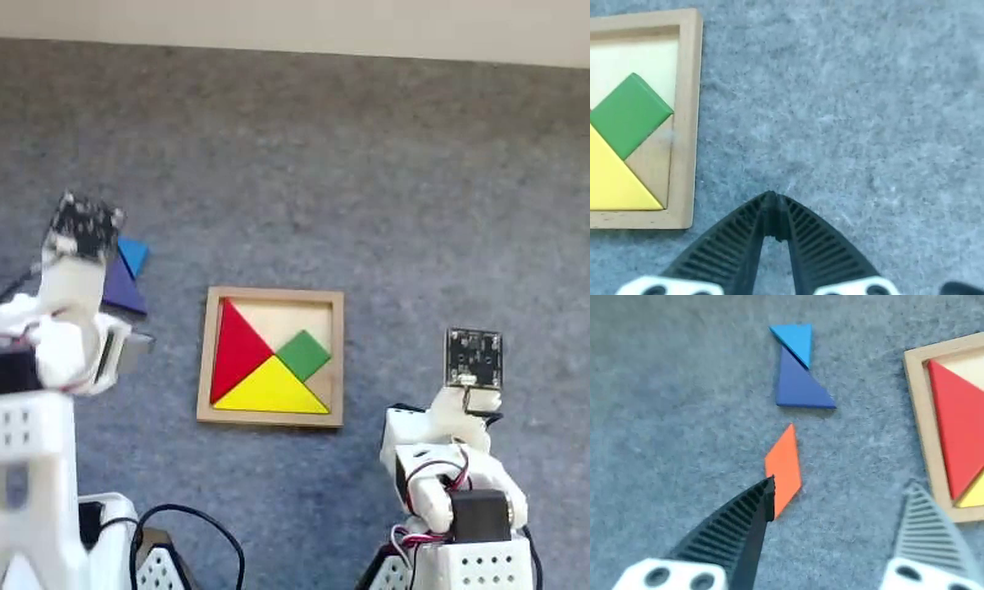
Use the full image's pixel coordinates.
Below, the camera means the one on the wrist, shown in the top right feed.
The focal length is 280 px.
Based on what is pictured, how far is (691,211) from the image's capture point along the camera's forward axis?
0.461 ft

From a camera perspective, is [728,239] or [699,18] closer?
[728,239]

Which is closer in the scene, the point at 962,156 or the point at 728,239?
the point at 728,239

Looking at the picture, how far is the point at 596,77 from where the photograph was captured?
0.529ft

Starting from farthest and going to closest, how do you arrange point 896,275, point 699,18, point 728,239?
point 699,18 → point 896,275 → point 728,239

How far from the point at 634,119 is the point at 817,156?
9.7 centimetres

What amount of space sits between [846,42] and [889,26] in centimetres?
2.4

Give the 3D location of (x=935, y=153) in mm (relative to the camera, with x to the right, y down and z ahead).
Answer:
(69, 3, 136)

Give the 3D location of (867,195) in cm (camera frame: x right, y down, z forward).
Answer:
(3.5, 2.3, 13.6)

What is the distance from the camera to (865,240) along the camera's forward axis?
0.132m

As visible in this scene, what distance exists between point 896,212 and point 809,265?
2.61 inches

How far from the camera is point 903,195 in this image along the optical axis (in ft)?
0.442

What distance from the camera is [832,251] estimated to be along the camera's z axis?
3.55 inches

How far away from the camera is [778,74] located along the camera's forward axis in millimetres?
152

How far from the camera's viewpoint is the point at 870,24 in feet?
0.500

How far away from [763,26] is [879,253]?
0.443 ft

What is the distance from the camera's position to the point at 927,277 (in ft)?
0.416

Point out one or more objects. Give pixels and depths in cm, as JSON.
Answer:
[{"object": "wooden tray", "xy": [688, 122], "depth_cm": 14.4}]
